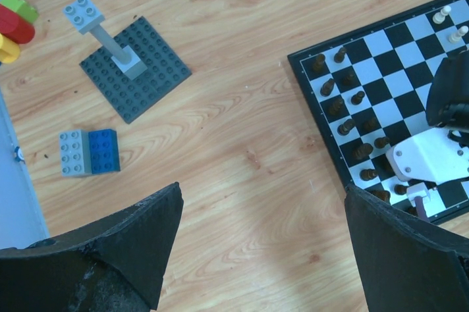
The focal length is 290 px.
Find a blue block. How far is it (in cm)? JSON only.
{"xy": [104, 150], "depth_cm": 41.7}
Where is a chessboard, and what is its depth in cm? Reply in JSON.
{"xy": [364, 73], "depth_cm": 43.2}
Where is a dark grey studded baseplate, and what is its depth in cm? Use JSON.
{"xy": [132, 95], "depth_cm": 44.0}
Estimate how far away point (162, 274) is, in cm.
12.1
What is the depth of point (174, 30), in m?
0.465
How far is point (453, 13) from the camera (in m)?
0.446
